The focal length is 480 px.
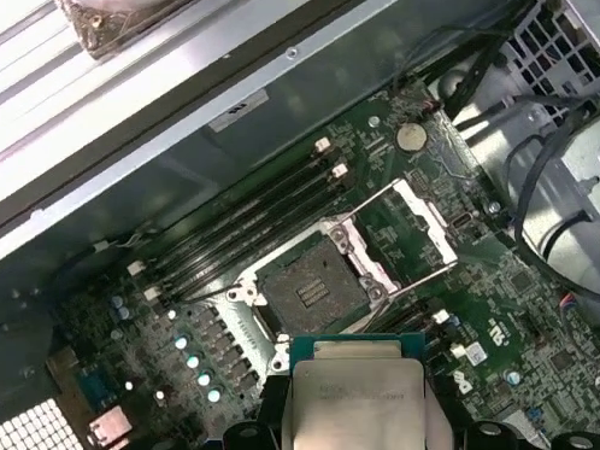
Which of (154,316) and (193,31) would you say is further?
(193,31)

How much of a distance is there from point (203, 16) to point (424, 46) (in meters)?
0.171

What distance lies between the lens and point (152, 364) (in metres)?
0.333

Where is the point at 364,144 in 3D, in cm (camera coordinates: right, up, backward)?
(4.5, 5.6, -32.7)

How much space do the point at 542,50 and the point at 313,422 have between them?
0.863 feet

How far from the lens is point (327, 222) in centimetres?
32.5

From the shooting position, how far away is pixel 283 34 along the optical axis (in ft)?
0.594

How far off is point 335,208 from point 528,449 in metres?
0.229

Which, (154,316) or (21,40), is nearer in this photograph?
(154,316)

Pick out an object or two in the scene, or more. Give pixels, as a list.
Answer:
- cpu cover [427,222]

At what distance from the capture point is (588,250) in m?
0.324

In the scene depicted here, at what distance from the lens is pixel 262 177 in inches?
13.04

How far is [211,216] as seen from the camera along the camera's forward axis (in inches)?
13.10

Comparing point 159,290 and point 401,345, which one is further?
point 159,290

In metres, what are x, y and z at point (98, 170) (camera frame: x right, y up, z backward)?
(-0.076, 0.021, -0.186)

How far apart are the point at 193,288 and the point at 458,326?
0.593 feet

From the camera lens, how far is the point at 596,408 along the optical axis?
12.09 inches

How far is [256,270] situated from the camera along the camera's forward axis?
0.328 meters
